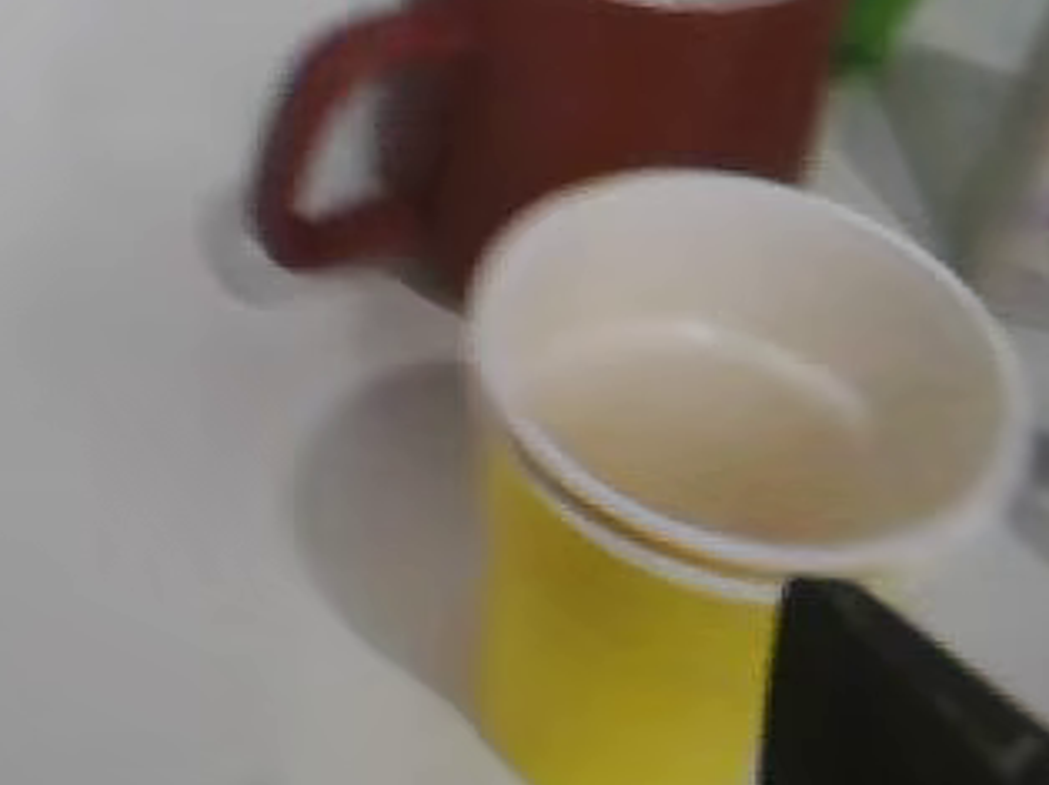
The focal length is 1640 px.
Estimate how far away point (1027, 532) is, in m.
0.305
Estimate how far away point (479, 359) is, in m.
0.223
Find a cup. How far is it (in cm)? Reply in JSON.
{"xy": [586, 51], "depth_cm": 29.3}
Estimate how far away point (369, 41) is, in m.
0.297
